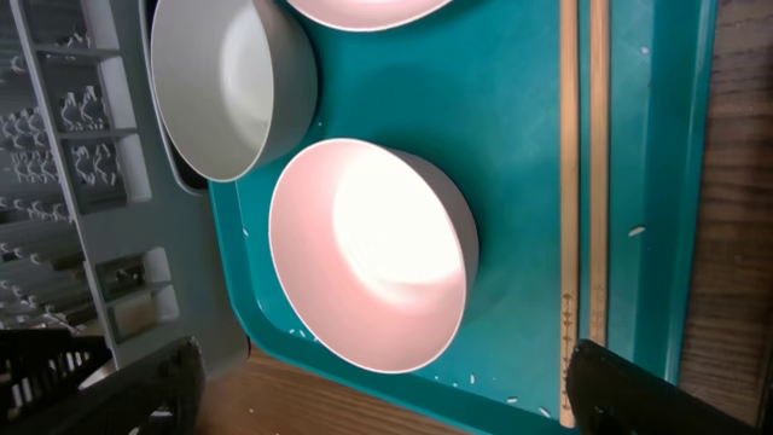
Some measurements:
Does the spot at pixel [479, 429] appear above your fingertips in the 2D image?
No.
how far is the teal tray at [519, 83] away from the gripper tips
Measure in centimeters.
My estimate: 13.8 cm.
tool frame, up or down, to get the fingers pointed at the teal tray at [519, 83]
For pointing at the teal tray at [519, 83], the required vertical shift in the tool frame is up.
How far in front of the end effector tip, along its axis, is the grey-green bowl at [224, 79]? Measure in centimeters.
Around 21.8 cm forward.
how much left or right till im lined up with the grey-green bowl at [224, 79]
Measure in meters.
For the grey-green bowl at [224, 79]: 0.114 m to the left.
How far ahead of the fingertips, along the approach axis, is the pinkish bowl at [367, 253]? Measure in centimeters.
I'd say 13.9 cm.
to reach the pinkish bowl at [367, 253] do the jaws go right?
No
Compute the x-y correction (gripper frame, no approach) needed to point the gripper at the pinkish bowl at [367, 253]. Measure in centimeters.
The in-plane displacement from the gripper axis to the pinkish bowl at [367, 253] amounts to 1.0 cm to the left and 5.0 cm down.
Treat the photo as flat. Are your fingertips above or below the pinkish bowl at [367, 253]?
In the photo, the fingertips are below the pinkish bowl at [367, 253].
